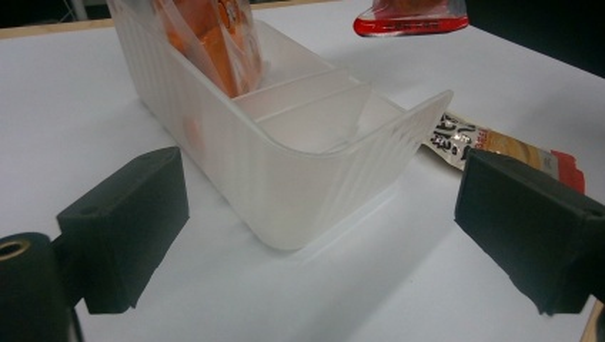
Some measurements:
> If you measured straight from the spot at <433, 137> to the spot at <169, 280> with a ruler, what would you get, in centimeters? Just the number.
24.8
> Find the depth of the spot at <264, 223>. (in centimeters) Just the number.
17.1
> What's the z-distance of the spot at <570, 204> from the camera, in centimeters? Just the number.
6.2
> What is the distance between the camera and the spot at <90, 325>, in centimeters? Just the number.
14.8
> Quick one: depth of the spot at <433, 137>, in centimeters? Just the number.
29.1
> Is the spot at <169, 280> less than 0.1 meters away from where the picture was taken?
No.
